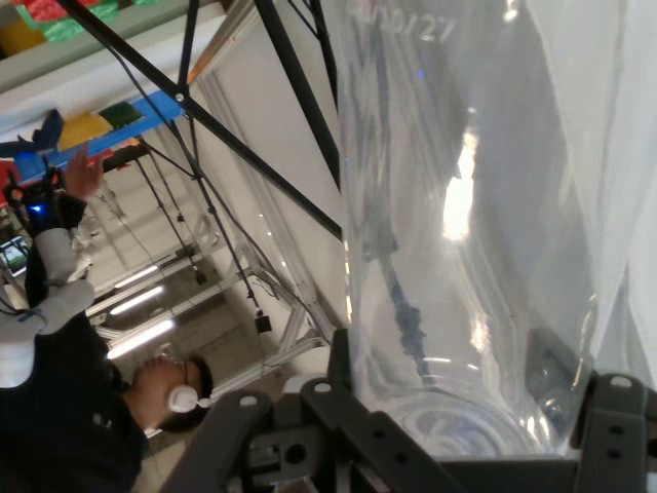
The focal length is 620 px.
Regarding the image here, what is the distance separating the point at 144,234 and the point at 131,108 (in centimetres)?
333.9

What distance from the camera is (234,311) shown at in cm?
477.4

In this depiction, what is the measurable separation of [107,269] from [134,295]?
0.992 ft

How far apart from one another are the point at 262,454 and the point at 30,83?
111.9cm

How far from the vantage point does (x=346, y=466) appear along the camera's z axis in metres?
0.114

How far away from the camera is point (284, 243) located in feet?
9.379

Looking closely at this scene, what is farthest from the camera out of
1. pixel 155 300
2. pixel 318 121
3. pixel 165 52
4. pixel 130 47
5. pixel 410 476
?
pixel 155 300

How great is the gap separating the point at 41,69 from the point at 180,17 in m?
0.255

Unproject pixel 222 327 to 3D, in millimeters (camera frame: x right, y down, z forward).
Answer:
(-829, 622, 4848)

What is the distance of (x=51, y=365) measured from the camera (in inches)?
48.82

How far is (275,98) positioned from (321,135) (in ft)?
3.927

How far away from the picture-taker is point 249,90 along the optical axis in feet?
7.598

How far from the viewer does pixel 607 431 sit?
0.113m

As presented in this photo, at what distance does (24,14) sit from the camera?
2.906ft

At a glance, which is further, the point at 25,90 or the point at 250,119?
the point at 250,119

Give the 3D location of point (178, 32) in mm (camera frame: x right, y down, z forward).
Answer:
(-270, -388, 1126)

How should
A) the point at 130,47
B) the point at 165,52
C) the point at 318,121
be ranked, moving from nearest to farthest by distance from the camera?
the point at 130,47 < the point at 318,121 < the point at 165,52

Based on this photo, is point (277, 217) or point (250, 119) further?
point (277, 217)

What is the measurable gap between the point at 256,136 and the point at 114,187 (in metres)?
2.785

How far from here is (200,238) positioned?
487.2 centimetres

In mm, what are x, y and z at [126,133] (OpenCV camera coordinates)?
(-629, -358, 1951)

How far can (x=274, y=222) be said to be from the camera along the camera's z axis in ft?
9.355

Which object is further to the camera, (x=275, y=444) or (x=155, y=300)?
(x=155, y=300)
